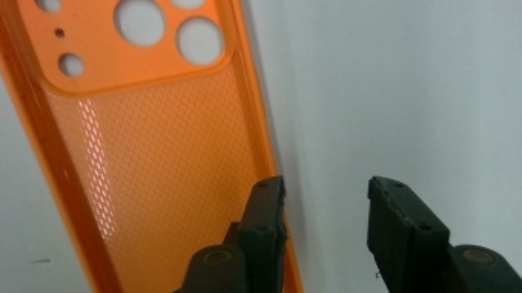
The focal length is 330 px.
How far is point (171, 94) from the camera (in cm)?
12.0
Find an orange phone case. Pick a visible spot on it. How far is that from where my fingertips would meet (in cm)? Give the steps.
Where the fingertips would meet: pixel (324, 209), depth ~ 11.2 cm
Orange phone case: pixel (146, 129), depth ~ 12.0 cm
Ahead = object depth - fingertip depth = 12.0 - 11.2 = 0.8 cm
Right of the fingertips ~ -6.4 cm
Down from the fingertips ~ -2.8 cm
Distance = sqrt(ahead**2 + right**2 + down**2) = sqrt(0.8**2 + (-6.4)**2 + (-2.8)**2) = 7.0 cm
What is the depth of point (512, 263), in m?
0.17
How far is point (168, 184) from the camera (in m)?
0.12
